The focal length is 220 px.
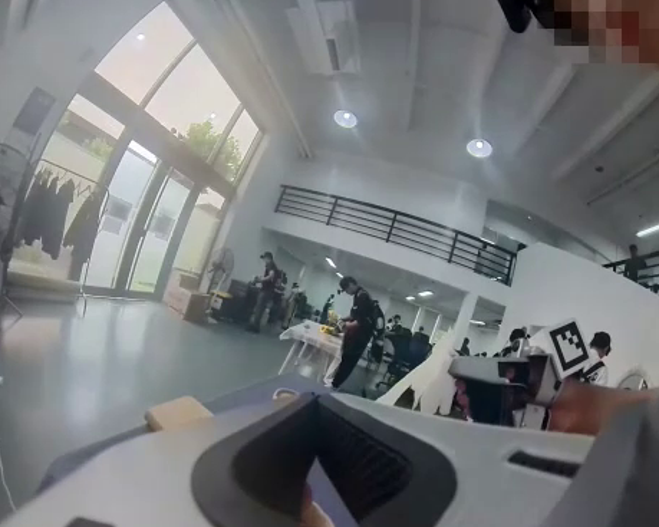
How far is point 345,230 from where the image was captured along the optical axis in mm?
5313

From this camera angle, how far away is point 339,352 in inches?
86.84

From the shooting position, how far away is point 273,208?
595.3 cm

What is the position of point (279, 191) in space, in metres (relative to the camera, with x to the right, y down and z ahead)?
(-1.409, -2.070, 5.995)

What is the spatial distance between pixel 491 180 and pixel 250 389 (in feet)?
21.534

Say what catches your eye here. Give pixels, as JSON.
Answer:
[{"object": "tissue", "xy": [425, 375]}]

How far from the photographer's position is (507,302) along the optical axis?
13.790ft

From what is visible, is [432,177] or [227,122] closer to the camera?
[227,122]

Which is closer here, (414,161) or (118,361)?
(118,361)

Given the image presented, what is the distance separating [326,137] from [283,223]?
2671mm

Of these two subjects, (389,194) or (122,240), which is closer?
(122,240)

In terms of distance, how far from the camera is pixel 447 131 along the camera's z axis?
4.267 meters

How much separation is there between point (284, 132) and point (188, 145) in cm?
289.6

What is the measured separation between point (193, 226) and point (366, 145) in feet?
15.265

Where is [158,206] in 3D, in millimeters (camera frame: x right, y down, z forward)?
(-2841, -1042, 3018)

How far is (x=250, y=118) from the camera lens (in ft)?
14.360

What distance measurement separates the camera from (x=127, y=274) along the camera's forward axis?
2.723 meters

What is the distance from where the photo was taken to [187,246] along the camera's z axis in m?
3.874
